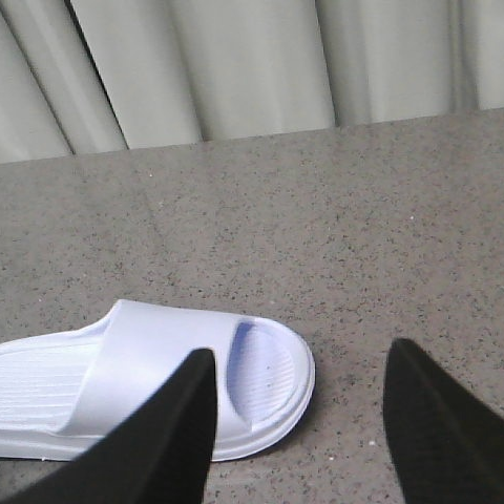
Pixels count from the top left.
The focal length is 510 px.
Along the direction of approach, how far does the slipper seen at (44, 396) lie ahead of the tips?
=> roughly 17.3 centimetres
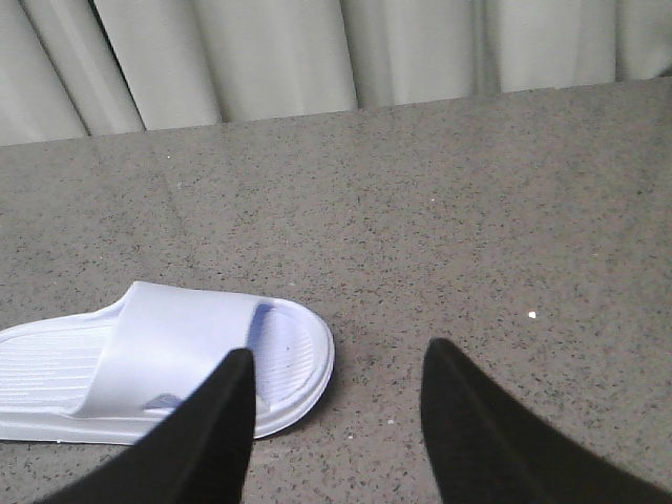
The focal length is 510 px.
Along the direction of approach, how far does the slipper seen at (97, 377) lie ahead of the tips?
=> roughly 13.4 centimetres
